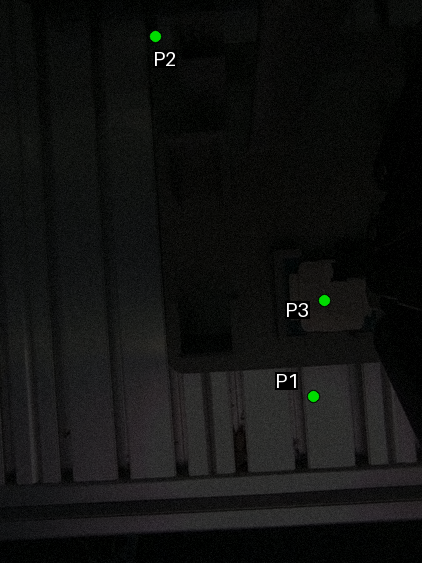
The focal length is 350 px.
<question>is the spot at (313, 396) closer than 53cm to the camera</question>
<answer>Yes.</answer>
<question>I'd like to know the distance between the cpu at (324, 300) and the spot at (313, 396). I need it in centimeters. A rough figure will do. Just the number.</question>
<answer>7</answer>
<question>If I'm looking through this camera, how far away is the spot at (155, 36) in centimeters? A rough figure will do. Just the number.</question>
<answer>24</answer>
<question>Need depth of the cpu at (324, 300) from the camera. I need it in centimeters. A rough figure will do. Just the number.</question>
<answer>21</answer>
